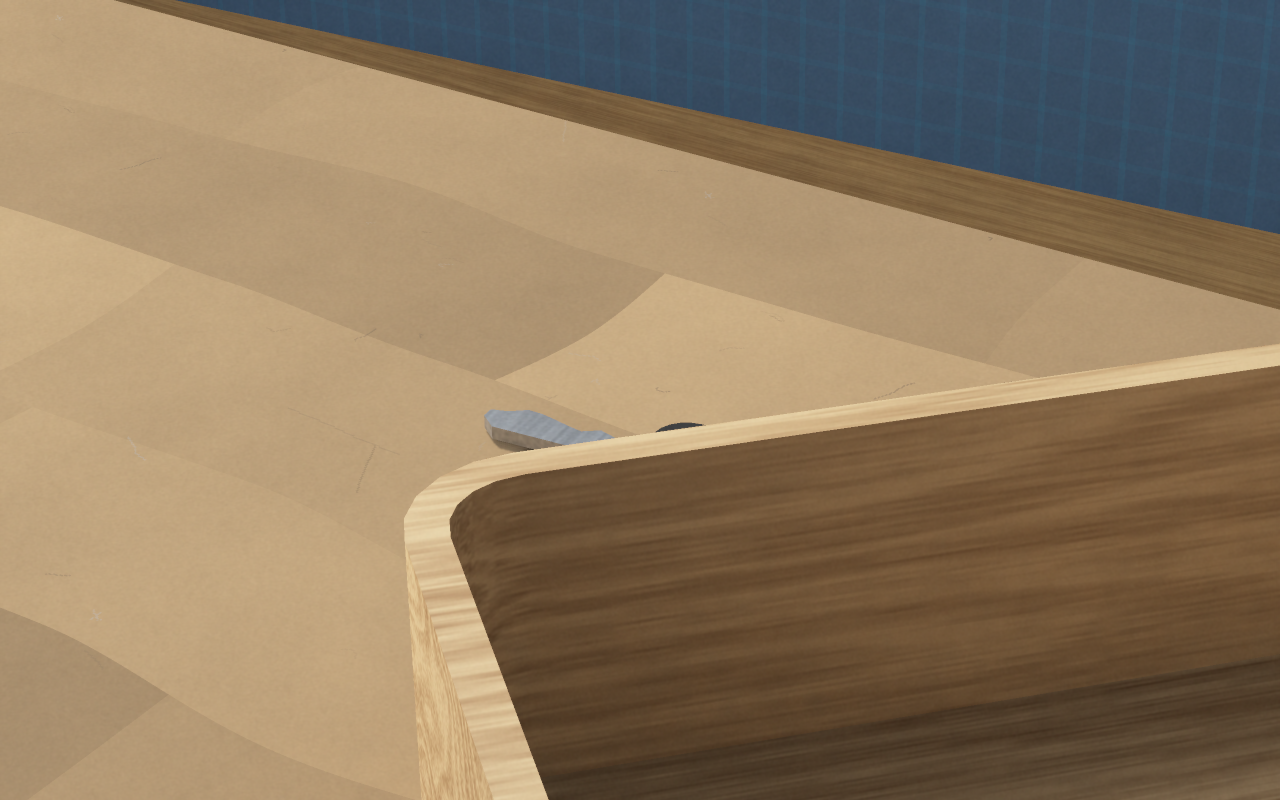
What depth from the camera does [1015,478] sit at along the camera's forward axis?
15.19 inches

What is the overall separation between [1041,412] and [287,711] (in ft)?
0.382

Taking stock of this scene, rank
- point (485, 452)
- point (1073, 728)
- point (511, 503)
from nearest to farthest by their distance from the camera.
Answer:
point (511, 503)
point (1073, 728)
point (485, 452)

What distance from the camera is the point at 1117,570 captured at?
39.8 centimetres

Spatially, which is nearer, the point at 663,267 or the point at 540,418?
the point at 540,418

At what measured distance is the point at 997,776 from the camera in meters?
0.389

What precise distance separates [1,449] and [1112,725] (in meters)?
0.192

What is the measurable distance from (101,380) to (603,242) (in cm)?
10.1

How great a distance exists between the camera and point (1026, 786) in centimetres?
38.7

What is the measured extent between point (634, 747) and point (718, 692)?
0.046 ft

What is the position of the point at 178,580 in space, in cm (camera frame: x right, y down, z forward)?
(-7.1, 2.8, 43.9)

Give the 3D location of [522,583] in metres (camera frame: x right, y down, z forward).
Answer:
(-0.015, 0.024, 0.374)

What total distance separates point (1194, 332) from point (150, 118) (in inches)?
8.78

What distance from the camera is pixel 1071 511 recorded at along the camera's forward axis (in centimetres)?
39.1

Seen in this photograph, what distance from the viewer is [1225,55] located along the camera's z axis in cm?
259.9

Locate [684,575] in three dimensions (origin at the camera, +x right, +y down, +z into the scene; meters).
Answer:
(0.006, 0.023, 0.380)

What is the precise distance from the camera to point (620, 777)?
390 millimetres

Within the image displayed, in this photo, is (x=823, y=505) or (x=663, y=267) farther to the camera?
(x=663, y=267)

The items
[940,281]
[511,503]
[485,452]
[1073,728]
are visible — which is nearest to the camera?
[511,503]

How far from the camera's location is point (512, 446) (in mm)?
473

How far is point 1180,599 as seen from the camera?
0.403 meters

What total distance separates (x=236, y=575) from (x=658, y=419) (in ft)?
0.264
